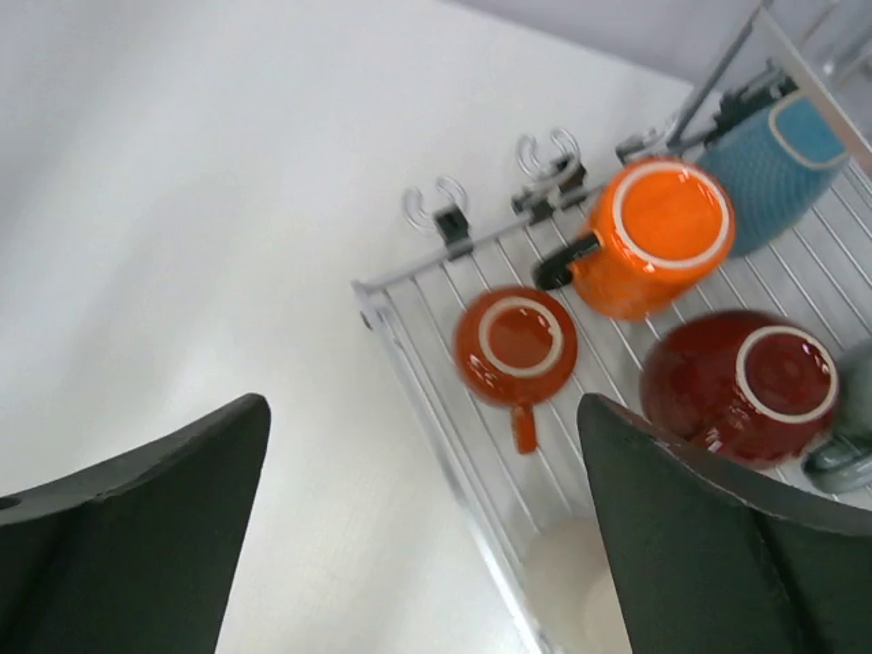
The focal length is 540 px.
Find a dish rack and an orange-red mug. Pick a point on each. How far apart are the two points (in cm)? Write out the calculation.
Dish rack: pixel (810, 275), depth ≈ 42.7 cm
Orange-red mug: pixel (661, 230), depth ≈ 32.2 cm
Gap in the image plane ≈ 16.7 cm
Depth gap = 42.7 - 32.2 = 10.5 cm
Total distance = √(gap in the image plane² + depth gap²) = √(16.7² + 10.5²) = 19.7 cm
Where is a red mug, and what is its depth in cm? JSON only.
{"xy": [740, 382], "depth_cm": 30.1}
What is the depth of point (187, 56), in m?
0.525
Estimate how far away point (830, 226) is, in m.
0.430
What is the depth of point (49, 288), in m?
0.476
